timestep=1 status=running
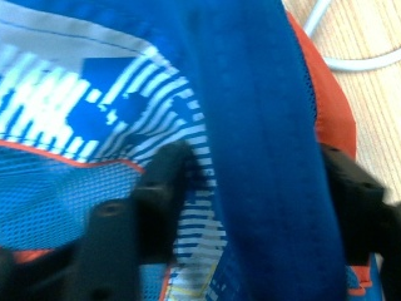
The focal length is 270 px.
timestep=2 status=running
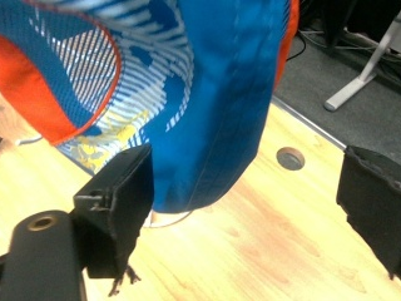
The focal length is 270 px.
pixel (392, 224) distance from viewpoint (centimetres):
6.8
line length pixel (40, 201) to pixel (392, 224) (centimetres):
43.0
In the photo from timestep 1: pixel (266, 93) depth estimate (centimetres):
6.8
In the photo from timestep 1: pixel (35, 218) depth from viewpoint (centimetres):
11.0
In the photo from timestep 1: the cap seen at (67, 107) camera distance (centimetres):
10.4
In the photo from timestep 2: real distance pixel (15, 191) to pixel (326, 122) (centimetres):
133.6
